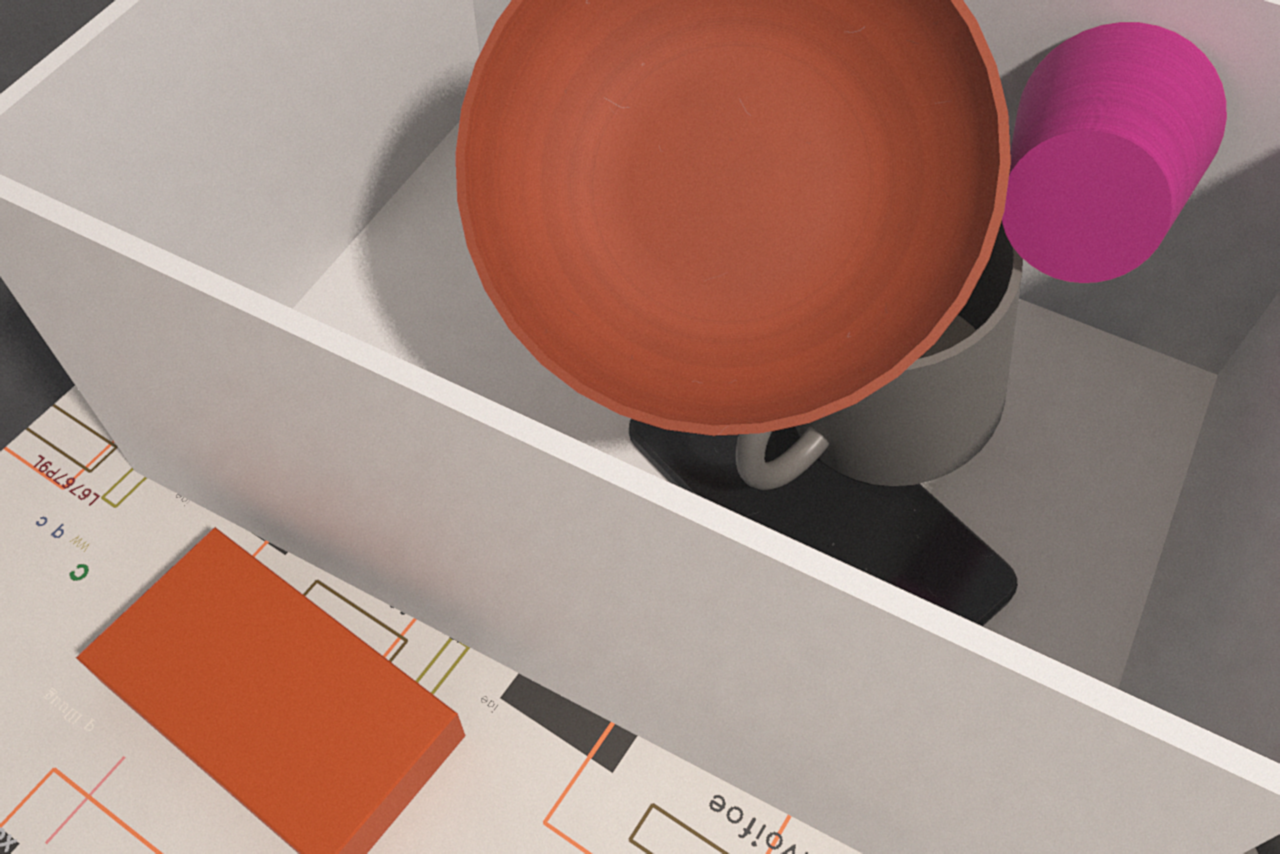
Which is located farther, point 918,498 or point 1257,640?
point 918,498

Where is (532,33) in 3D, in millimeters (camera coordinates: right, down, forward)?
(-34, -126, 373)

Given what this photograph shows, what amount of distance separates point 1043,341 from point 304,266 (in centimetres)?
32.2

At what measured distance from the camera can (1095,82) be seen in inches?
14.31

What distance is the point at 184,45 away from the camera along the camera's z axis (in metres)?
0.389

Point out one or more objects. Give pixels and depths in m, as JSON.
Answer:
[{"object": "box", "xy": [275, 699], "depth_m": 0.391}, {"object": "cup", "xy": [1110, 149], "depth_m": 0.339}]

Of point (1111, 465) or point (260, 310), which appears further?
point (1111, 465)

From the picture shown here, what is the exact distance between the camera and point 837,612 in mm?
265

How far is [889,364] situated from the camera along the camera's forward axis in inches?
13.82

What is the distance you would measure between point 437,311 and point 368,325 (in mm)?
30

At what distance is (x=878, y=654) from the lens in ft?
0.890

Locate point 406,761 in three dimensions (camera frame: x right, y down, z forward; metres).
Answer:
(-0.076, 0.109, 0.380)

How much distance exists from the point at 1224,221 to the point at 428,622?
0.333 m

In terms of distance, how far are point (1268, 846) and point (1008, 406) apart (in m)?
0.187

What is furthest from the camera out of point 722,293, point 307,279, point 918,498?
point 307,279

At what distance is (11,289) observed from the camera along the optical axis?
1.218 feet

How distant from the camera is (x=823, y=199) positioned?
0.385 m

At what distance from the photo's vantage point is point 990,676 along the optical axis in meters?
0.253
